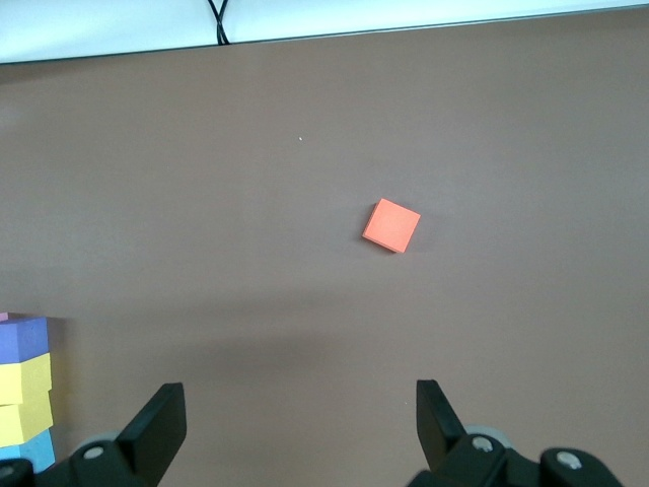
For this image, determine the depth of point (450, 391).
618 millimetres from the camera.

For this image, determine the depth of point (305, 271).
628 millimetres from the camera.

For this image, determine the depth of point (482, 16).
616 millimetres from the camera.

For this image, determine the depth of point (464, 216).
619 millimetres from the camera.

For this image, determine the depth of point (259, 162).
631 millimetres from the camera.

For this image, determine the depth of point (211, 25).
630 millimetres from the camera.

